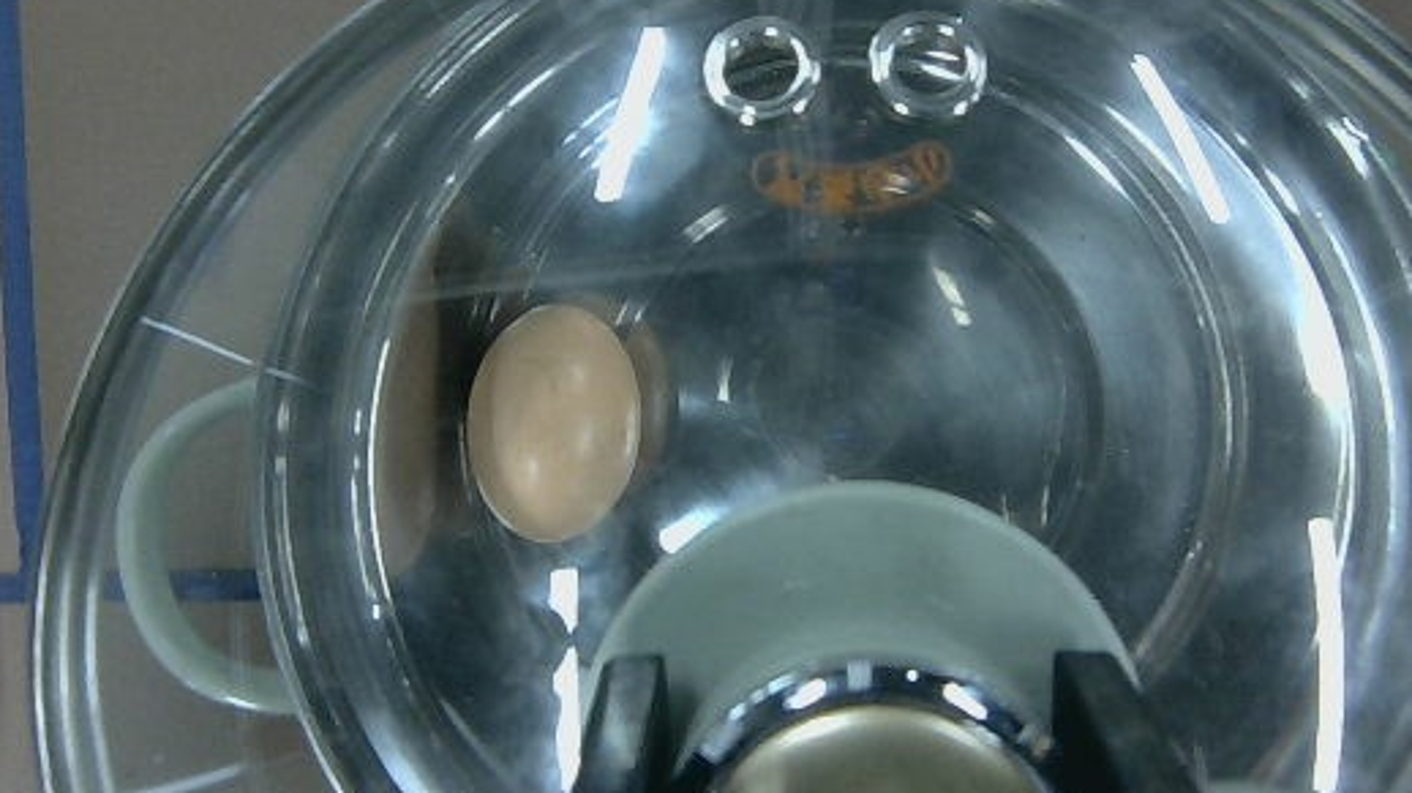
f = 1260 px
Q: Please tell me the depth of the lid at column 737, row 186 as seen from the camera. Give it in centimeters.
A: From where the picture was taken, the lid at column 737, row 186 is about 27.3 cm away.
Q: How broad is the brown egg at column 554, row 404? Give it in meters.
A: The real-world width of the brown egg at column 554, row 404 is close to 0.038 m.
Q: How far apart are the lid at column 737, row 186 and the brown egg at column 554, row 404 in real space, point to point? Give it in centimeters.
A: The brown egg at column 554, row 404 lies at a distance from the lid at column 737, row 186 of about 6.3 cm.
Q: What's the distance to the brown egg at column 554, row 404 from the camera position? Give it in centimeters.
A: The brown egg at column 554, row 404 lies at roughly 27.8 cm from the camera.
